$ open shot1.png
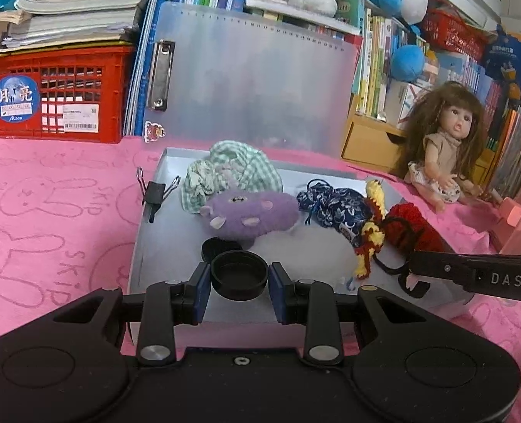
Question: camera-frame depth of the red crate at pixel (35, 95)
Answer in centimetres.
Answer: 30

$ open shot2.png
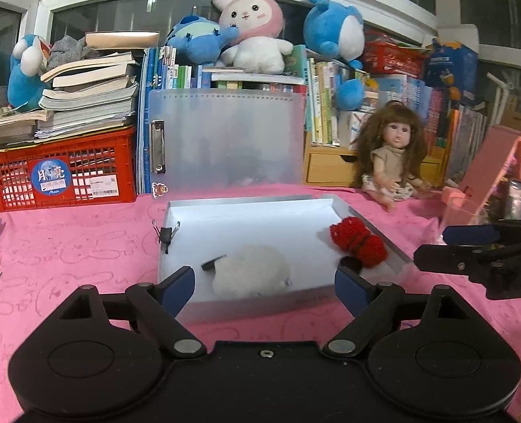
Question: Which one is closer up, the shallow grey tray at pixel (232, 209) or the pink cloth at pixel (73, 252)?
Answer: pink cloth

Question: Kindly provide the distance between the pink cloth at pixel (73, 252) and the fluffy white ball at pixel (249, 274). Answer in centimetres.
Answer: 26

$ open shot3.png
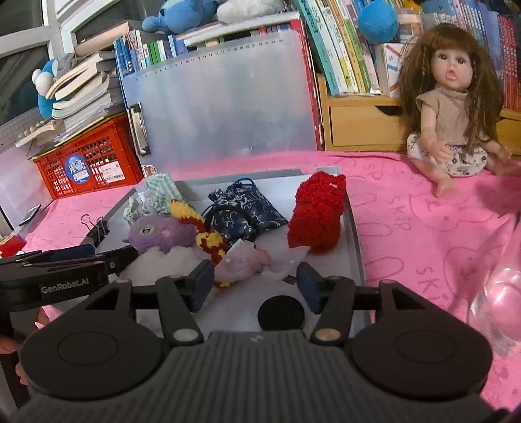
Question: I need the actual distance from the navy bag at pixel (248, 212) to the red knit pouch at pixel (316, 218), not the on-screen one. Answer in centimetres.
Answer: 7

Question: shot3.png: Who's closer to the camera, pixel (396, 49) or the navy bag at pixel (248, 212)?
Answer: navy bag at pixel (248, 212)

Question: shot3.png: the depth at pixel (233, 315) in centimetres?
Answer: 17

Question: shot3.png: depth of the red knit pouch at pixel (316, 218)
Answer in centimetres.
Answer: 19

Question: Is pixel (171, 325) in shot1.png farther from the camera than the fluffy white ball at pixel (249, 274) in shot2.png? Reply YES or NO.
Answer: NO

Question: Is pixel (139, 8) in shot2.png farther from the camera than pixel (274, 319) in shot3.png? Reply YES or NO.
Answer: YES

